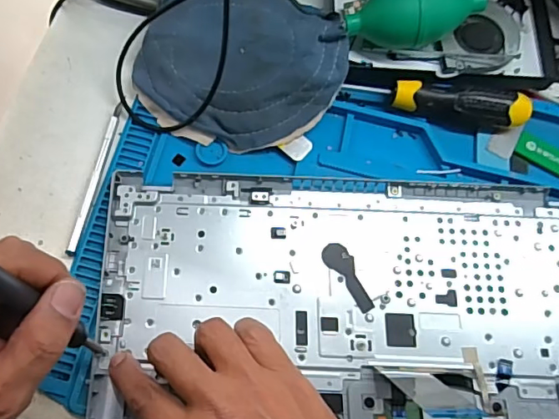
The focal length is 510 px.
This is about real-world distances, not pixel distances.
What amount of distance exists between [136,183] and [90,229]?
48 millimetres

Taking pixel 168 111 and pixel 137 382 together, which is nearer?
pixel 137 382

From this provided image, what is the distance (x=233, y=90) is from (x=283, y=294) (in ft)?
0.534

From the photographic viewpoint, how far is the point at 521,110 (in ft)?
1.397

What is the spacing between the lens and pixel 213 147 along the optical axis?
39.4 centimetres

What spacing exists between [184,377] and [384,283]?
16.4 centimetres

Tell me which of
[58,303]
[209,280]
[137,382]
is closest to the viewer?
[58,303]

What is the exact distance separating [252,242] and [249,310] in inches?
1.93

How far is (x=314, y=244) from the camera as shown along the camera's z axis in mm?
369

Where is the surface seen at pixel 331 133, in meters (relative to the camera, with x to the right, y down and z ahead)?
(0.039, -0.059, 0.415)

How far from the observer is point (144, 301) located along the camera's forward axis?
1.105 ft

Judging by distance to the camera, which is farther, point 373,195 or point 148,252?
point 373,195

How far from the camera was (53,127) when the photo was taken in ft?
1.265

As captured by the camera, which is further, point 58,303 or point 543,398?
point 543,398

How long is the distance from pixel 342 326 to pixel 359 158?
135 mm

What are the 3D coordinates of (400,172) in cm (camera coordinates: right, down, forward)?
(9.2, -2.8, 41.5)

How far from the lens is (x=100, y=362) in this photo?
31.5cm

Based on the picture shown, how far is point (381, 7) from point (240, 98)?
0.420 feet

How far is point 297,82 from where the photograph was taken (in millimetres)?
411

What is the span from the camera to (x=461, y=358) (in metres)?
0.356

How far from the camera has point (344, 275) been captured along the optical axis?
364 mm

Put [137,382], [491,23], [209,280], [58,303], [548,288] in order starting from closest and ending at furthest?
[58,303], [137,382], [209,280], [548,288], [491,23]

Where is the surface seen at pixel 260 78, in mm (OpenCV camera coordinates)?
(-17, -102, 405)
